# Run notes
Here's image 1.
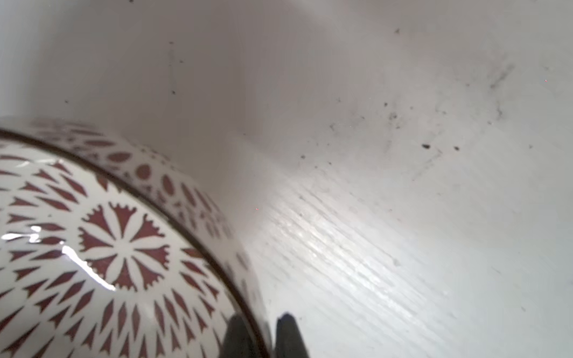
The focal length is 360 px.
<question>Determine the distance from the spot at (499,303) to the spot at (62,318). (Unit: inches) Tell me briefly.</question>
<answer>approx 6.3 inches</answer>
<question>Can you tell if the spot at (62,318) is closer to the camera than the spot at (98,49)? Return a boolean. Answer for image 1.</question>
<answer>False</answer>
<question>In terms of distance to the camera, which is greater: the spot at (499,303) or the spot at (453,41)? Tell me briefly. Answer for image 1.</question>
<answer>Farther: the spot at (499,303)</answer>
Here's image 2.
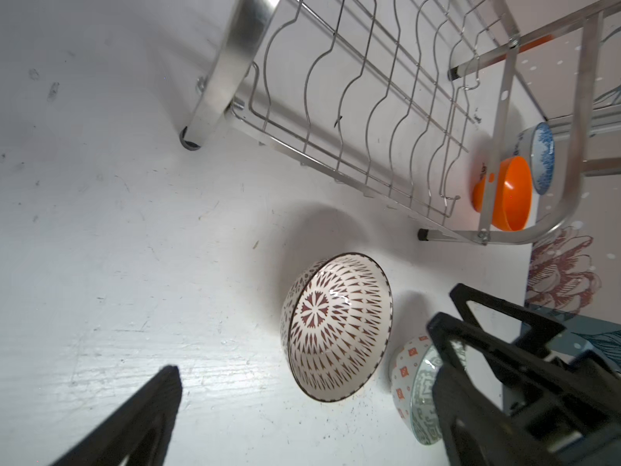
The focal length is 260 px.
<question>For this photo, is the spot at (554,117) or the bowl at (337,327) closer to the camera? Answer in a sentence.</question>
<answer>The bowl at (337,327) sits closer.</answer>
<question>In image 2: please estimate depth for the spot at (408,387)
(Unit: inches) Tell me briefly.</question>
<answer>Somewhere near 11.3 inches.</answer>
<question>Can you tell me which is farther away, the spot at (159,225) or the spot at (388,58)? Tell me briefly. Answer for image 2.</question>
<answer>The spot at (388,58), I'd say.</answer>
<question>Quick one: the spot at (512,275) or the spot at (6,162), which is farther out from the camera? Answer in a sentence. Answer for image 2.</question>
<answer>It would be the spot at (512,275).</answer>
